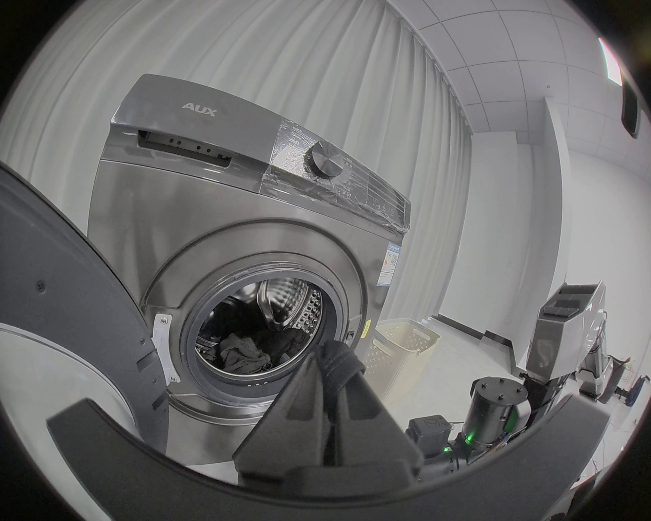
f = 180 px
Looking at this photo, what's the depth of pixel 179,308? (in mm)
Approximately 199 mm.

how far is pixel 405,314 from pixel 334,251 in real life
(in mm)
Approximately 1496 mm.

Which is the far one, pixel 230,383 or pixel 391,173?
Pixel 391,173.

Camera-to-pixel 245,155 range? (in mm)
Approximately 188 mm.

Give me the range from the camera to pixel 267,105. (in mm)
Approximately 555 mm.

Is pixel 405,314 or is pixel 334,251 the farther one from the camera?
Pixel 405,314.

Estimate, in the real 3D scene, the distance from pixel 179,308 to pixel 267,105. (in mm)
Approximately 785 mm.

